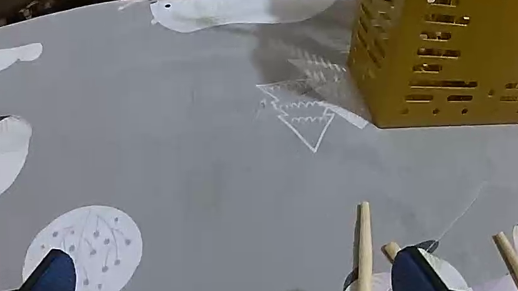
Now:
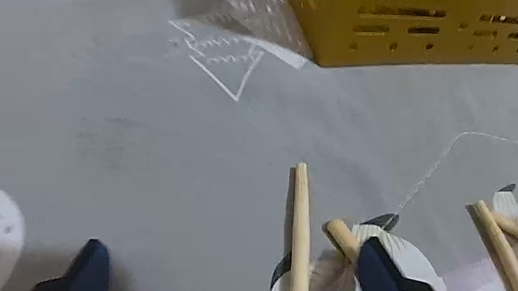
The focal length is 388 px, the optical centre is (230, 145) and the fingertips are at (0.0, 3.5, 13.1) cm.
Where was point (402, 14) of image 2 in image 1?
[443, 85]
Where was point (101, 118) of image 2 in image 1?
[198, 159]
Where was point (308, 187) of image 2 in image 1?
[370, 220]
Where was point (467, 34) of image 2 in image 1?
[495, 100]
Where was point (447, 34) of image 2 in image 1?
[479, 100]
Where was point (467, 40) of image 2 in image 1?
[495, 105]
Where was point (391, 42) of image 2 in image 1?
[434, 108]
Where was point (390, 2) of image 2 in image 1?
[434, 76]
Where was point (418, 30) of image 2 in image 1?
[456, 98]
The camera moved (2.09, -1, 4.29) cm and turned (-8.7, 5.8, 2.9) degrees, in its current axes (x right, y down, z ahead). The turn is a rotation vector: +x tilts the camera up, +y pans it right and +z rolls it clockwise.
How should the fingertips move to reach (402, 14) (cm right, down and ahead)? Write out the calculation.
Same point in image 1: (443, 85)
Lens distortion: too large to triangulate
Estimated depth ≈ 16.2 cm
Right of the camera ≈ 8.1 cm
Down from the camera ≈ -6.1 cm
From the fingertips = (right, down, depth) - fingertips = (8.1, -6.1, 16.2) - (0.0, 3.5, 13.1) = (8.1, -9.6, 3.1) cm
Would closing now pinch that exact spot? no
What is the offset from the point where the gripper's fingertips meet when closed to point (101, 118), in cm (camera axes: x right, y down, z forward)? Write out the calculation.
Same point in image 1: (198, 159)
Lens distortion: too large to triangulate
Estimated depth ≈ 16.0 cm
Right of the camera ≈ -5.6 cm
Down from the camera ≈ -1.1 cm
From the fingertips = (right, down, depth) - fingertips = (-5.6, -1.1, 16.0) - (0.0, 3.5, 13.1) = (-5.6, -4.6, 2.9) cm
Would closing now pinch that exact spot? no
